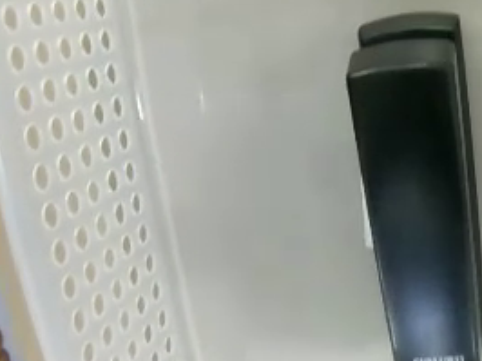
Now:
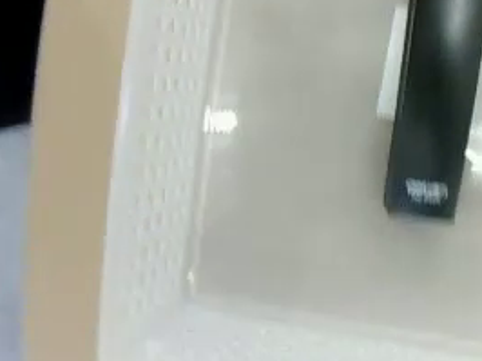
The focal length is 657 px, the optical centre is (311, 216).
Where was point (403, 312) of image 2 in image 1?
out of view
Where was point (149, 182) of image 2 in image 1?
out of view
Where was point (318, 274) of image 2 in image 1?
out of view
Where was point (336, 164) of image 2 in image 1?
[335, 314]
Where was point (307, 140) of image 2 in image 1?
[294, 295]
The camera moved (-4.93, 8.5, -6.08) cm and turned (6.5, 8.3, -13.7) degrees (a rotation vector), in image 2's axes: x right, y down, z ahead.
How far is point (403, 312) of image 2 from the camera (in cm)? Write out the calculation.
In image 1: out of view, so can't triangulate
Depth ≈ 30.9 cm
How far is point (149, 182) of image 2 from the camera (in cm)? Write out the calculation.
In image 1: out of view, so can't triangulate
Depth ≈ 25.6 cm
